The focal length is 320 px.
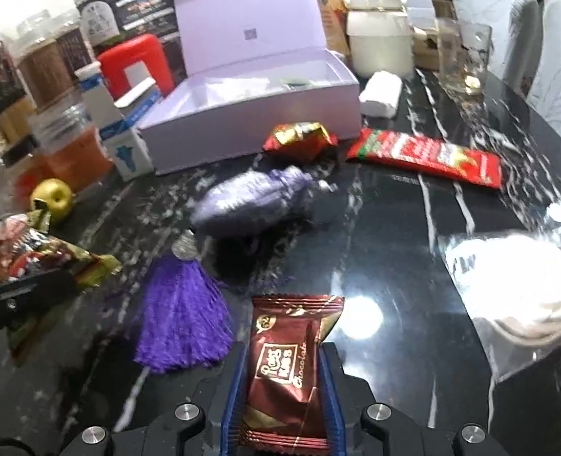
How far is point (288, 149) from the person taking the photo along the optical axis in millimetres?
264

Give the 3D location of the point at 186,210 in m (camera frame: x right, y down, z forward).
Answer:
(-0.080, -0.016, 0.263)

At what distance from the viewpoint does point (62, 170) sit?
306mm

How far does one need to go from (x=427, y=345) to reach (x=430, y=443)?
0.082 meters

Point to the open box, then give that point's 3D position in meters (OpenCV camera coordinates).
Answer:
(259,123), at (-0.020, -0.102, 0.295)

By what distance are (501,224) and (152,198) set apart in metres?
0.302

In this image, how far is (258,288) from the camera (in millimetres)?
183

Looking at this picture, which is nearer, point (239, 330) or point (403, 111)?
point (239, 330)

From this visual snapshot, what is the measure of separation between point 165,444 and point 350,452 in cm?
4.4

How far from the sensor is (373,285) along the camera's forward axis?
16.9 cm

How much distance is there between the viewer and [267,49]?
438 mm

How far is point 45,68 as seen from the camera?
0.832ft

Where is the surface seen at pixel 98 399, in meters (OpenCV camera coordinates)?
(-0.108, 0.096, 0.142)

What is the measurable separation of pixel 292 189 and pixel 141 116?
238mm

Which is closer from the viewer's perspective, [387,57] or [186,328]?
[186,328]

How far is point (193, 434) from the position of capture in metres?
0.065

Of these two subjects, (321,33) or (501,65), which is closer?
(321,33)

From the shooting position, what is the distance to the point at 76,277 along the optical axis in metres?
0.144
